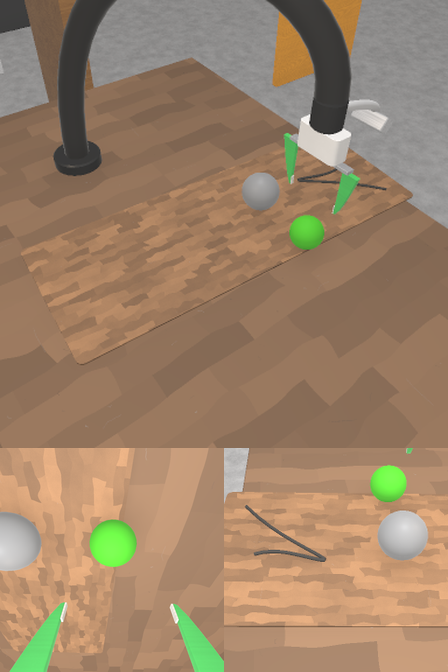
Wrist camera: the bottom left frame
Where along the depth axis is the ball @ 113,543, counting from the camera?
(A) 16.1 centimeters (B) 28.9 centimeters
A
Depth reading at pixel 104,609?
(A) 32.4 centimeters (B) 55.7 centimeters
A
Tell me the distance between the ball @ 113,543 and pixel 117,525.
2.1 centimeters.
Length of the straight line joining pixel 170,660 and pixel 172,455?
(A) 37.4 centimeters (B) 57.8 centimeters
B
Which is farther away in this picture, pixel 172,455 or pixel 171,662?
(A) pixel 172,455 (B) pixel 171,662
B
